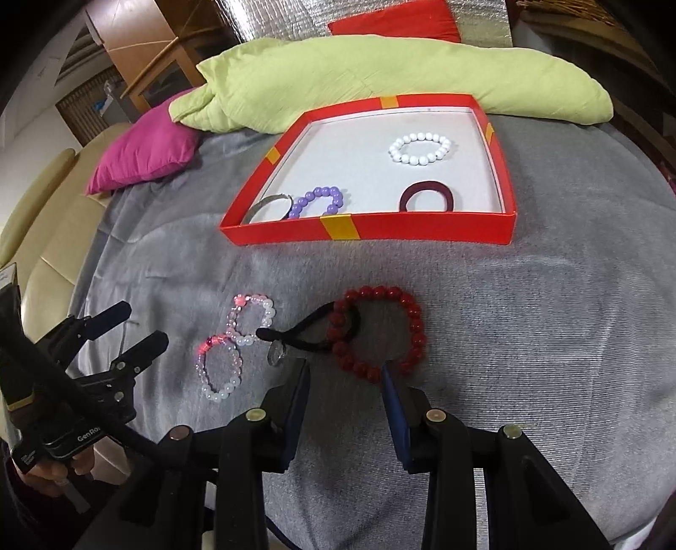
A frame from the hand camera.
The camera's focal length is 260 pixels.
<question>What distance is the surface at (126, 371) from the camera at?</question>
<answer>12.3 cm</answer>
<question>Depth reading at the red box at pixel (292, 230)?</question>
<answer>21.2 cm</answer>
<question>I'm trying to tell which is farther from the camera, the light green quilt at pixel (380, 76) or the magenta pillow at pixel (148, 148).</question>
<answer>The magenta pillow</answer>
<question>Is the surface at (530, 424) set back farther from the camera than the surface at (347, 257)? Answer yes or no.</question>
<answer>No</answer>
